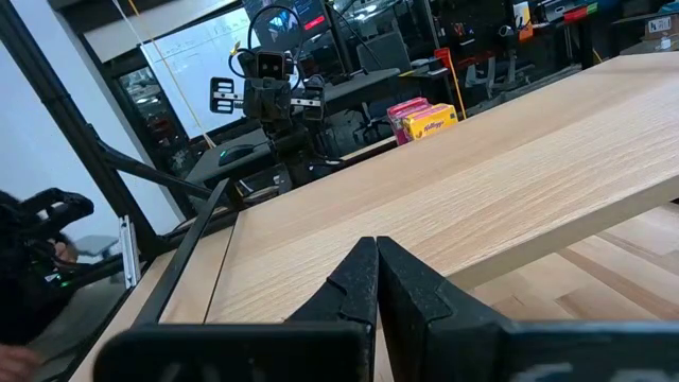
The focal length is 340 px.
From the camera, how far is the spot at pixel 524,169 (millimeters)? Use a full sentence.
Relative to the camera, the spot at pixel 524,169 sits at a depth of 194 mm.
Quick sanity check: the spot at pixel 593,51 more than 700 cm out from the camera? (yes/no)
No
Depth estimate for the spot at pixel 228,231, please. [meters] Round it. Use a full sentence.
Measured from the camera, the spot at pixel 228,231 is 0.27 m away.
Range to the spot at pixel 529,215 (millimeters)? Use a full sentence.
From the viewpoint of this photo, the spot at pixel 529,215 is 153 mm away.
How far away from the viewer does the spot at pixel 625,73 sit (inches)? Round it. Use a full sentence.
The z-distance from the camera to the spot at pixel 625,73 is 11 in.
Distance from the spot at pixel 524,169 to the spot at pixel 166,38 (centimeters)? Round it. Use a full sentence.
In the real scene, the spot at pixel 166,38 and the spot at pixel 524,169 are separated by 392 cm, point to point.
